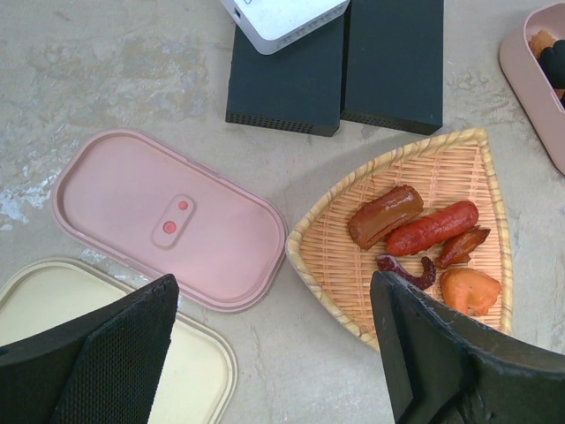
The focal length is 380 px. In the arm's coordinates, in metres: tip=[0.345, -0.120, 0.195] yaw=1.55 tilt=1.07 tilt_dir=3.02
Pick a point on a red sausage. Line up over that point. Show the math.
Red sausage: at (449, 221)
Going straight down, the gripper lands at: (249, 289)
Offset right in the image ≈ 0.174 m
Offset up in the image ≈ 0.061 m
Image right, in the arm's axes = (cos(yaw), sin(yaw)) = (cos(1.55), sin(1.55)) = (0.021, 1.000)
Image up, in the arm's axes = (-sin(yaw), cos(yaw)) = (-1.000, 0.021)
Move = offset right × image right + offset up × image up = 0.174 × (0.021, 1.000) + 0.061 × (-1.000, 0.021) = (-0.057, 0.175) m
New position = tip + move = (0.345, -0.120) + (-0.057, 0.175) = (0.288, 0.055) m
Distance to move = √((-0.057)² + 0.175²) = 0.184 m
Lined up before moving (within 0.02 m)? 0.184 ≥ 0.02, so no
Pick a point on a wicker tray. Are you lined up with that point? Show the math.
Wicker tray: at (441, 163)
Going straight down, the gripper lands at: (249, 289)
Offset right in the image ≈ 0.175 m
Offset up in the image ≈ 0.118 m
Image right, in the arm's axes = (cos(yaw), sin(yaw)) = (cos(1.55), sin(1.55)) = (0.021, 1.000)
Image up, in the arm's axes = (-sin(yaw), cos(yaw)) = (-1.000, 0.021)
Move = offset right × image right + offset up × image up = 0.175 × (0.021, 1.000) + 0.118 × (-1.000, 0.021) = (-0.114, 0.177) m
New position = tip + move = (0.345, -0.120) + (-0.114, 0.177) = (0.231, 0.057) m
Distance to move = √((-0.114)² + 0.177²) = 0.211 m
Lined up (within 0.02 m)? 0.211 ≥ 0.02, so no
